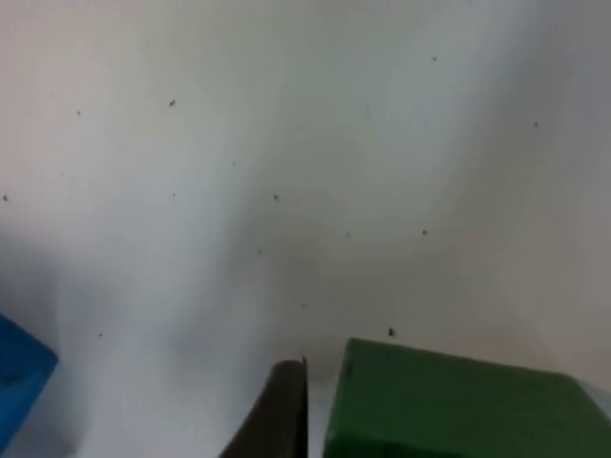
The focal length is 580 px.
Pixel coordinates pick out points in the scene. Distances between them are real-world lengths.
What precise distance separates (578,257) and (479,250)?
0.02m

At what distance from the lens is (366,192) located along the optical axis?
132mm

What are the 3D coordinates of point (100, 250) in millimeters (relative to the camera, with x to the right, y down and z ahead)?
(-50, 1, 143)

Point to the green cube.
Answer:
(458, 405)

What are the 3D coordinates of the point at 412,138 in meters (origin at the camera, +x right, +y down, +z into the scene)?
(0.024, -0.024, 0.129)

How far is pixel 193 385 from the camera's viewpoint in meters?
0.14

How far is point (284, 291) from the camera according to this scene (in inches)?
5.38

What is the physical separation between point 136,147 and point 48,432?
0.08 meters

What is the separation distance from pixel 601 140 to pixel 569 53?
1.9 centimetres

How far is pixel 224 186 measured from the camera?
0.448ft

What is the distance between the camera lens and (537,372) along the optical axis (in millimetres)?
129

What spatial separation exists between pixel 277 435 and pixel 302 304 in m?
0.05

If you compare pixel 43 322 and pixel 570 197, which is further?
pixel 43 322

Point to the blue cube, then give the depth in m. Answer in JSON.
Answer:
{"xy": [17, 375], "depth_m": 0.136}

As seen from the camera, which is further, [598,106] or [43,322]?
[43,322]

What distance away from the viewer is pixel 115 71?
0.453 feet

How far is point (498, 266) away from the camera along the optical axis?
129mm

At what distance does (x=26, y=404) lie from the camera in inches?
5.65
